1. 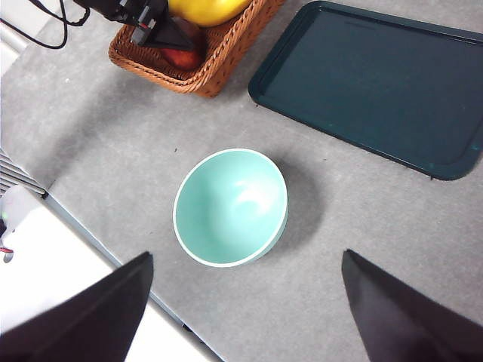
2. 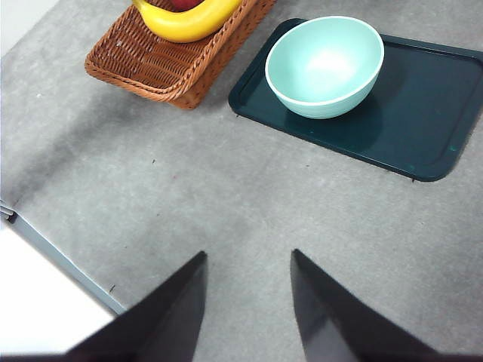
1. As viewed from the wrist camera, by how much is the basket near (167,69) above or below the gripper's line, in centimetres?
Offset is 4.3 centimeters up.
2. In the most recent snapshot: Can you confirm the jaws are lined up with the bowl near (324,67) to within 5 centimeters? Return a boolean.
false
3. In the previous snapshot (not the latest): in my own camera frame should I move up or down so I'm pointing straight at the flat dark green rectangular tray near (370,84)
Shift up.
